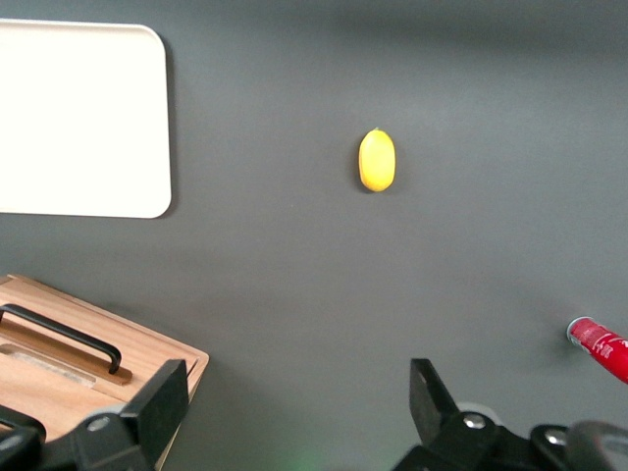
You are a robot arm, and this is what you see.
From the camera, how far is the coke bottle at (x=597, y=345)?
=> 0.548 meters
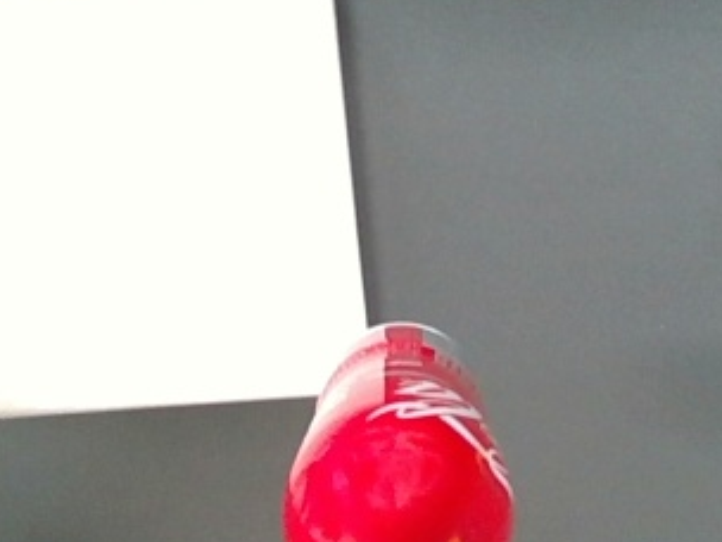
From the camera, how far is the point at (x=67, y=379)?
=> 0.565 meters
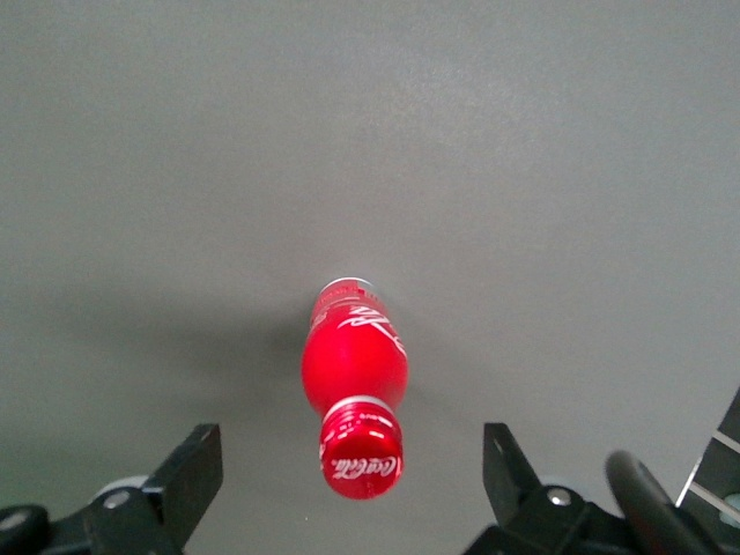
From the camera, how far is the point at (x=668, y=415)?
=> 0.353 meters
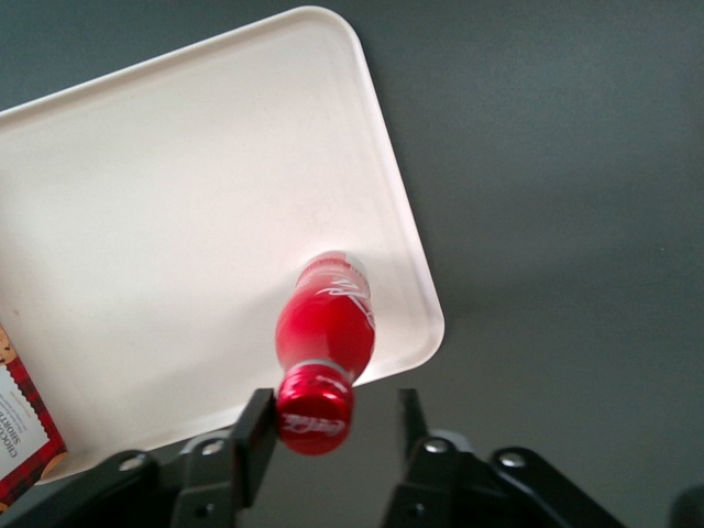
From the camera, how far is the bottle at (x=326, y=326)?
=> 0.174 meters
